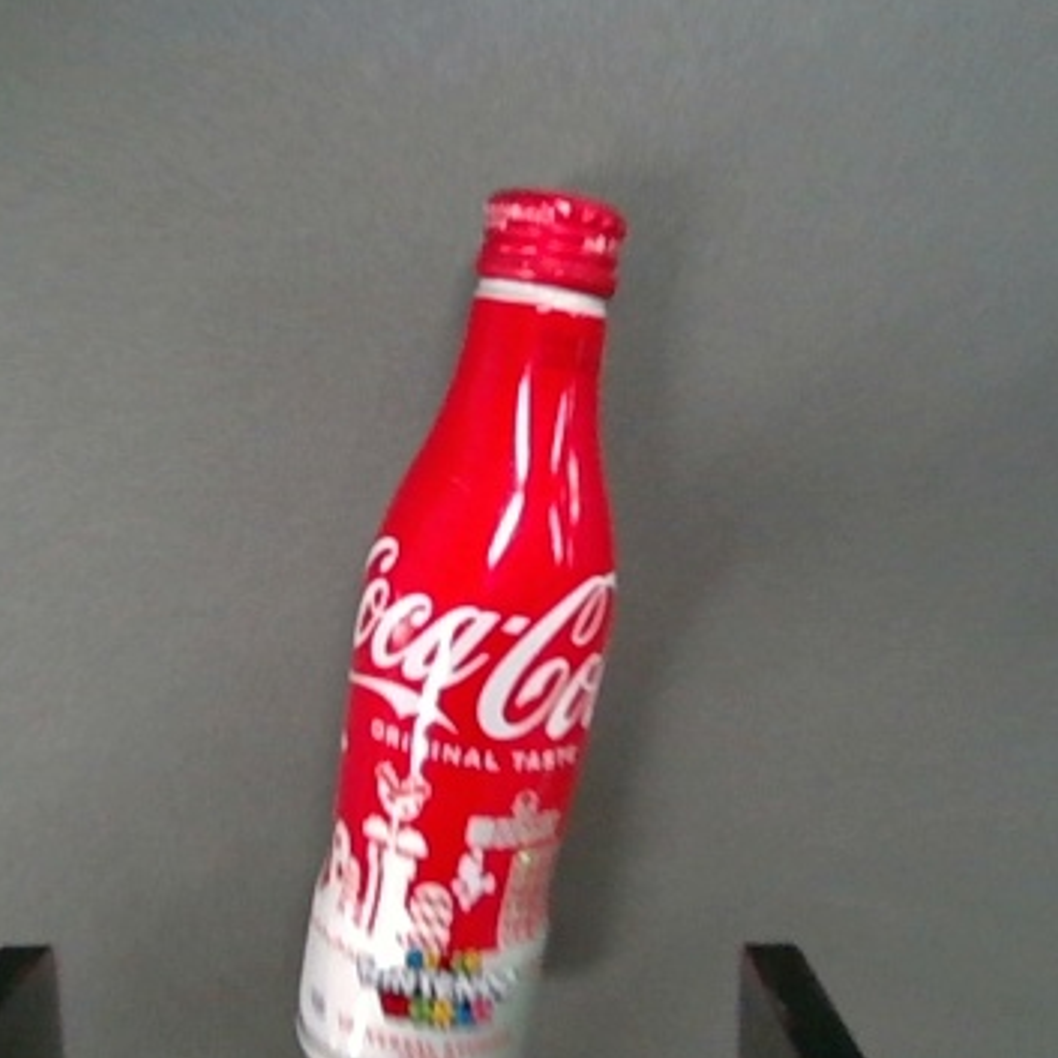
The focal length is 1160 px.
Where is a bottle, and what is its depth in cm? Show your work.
Pixel: (463, 753)
Endpoints: (356, 629), (604, 673)
Apparent size = √((604 - 356)² + (673 - 629)²) = 252 px
Actual size ≈ 4.8 cm
Distance from the camera = focal length × actual size / apparent size = 1160 × 4.8 / 252 = 22.1 cm
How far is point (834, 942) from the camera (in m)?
0.279
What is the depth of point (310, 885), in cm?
27.9
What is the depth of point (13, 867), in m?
0.278
